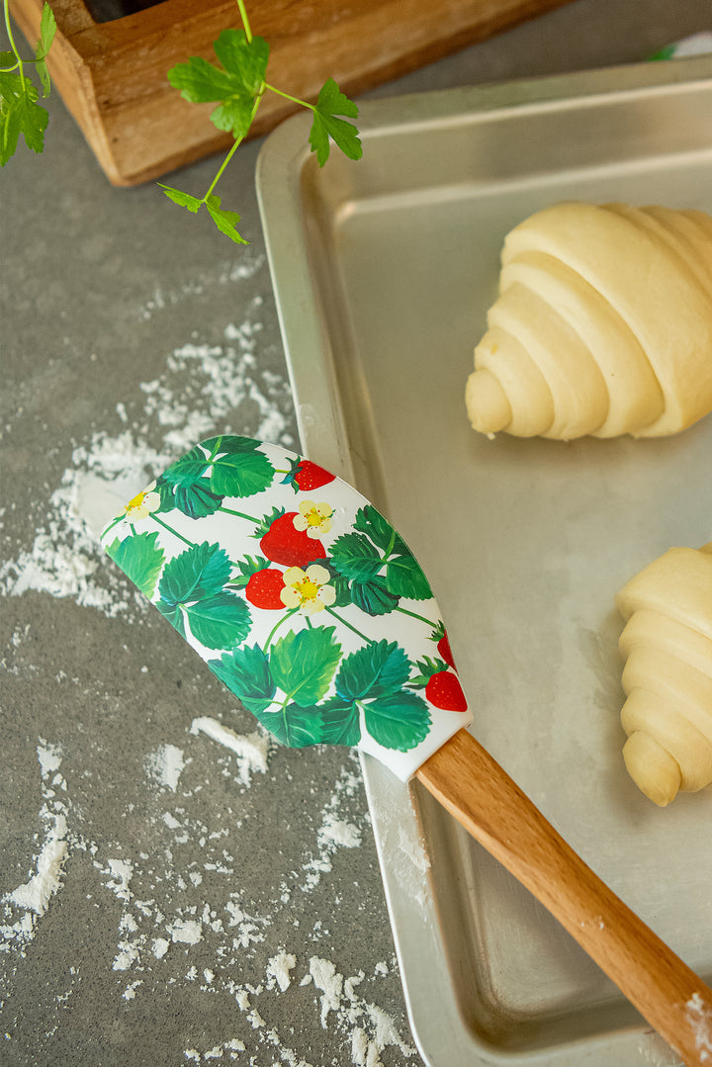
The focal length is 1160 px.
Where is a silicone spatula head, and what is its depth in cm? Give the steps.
Position in the image: (297, 599)
Opposite edges: (162, 475), (447, 738)
Size in the image = sqrt((447 - 162)^2 + (738 - 475)^2) = 388 px
Actual size: about 10.3 cm
Depth = focal length * actual size / size in the image = 1160 * 10.3 / 388 = 30.8 cm
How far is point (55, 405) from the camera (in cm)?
39.5
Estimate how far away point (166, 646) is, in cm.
36.6
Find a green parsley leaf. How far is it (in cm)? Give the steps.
Position in the image: (226, 80)
Opposite edges: (211, 120), (245, 36)
Size in the image = sqrt((245 - 211)^2 + (120 - 36)^2) = 91 px
Actual size: about 2.0 cm
Depth = focal length * actual size / size in the image = 1160 * 2.0 / 91 = 25.5 cm
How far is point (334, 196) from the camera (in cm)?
39.8
